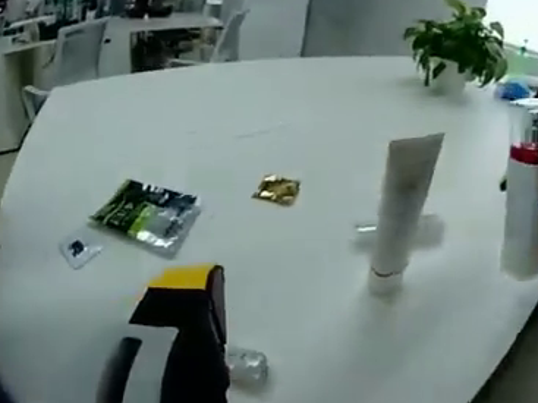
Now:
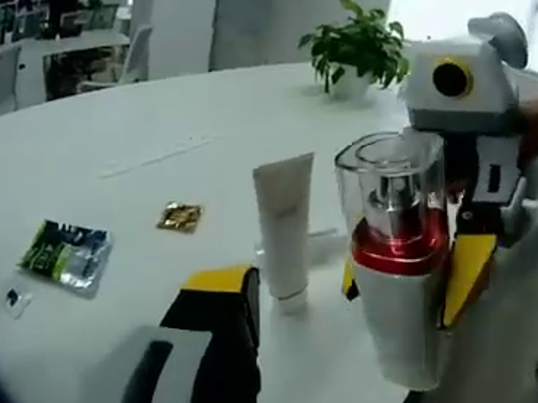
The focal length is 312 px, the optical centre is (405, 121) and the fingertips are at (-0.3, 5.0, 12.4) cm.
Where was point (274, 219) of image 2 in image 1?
[400, 192]
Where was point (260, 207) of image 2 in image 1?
[387, 178]
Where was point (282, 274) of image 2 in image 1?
[392, 250]
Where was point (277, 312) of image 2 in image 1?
[370, 290]
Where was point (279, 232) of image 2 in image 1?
[399, 207]
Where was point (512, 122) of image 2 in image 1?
out of view
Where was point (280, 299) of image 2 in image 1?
[380, 276]
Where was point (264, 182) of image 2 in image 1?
[395, 155]
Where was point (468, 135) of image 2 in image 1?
out of view
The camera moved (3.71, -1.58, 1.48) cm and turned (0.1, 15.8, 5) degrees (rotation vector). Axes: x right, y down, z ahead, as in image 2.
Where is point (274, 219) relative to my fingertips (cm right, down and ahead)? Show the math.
Match in image 1: (400, 192)
Lens distortion: too large to triangulate
Estimated depth ≈ 23.2 cm
Right of the camera ≈ -10.7 cm
Down from the camera ≈ 8.1 cm
From the fingertips = (right, down, depth) - fingertips = (-10.7, 8.1, 23.2) - (-0.3, 5.0, 12.4) = (-10.4, 3.1, 10.8) cm
Between the fingers? no
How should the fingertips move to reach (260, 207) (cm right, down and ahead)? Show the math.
Match in image 1: (387, 178)
Lens distortion: too large to triangulate
Estimated depth ≈ 22.4 cm
Right of the camera ≈ -11.6 cm
Down from the camera ≈ 6.9 cm
From the fingertips = (right, down, depth) - fingertips = (-11.6, 6.9, 22.4) - (-0.3, 5.0, 12.4) = (-11.3, 1.9, 10.0) cm
Between the fingers? no
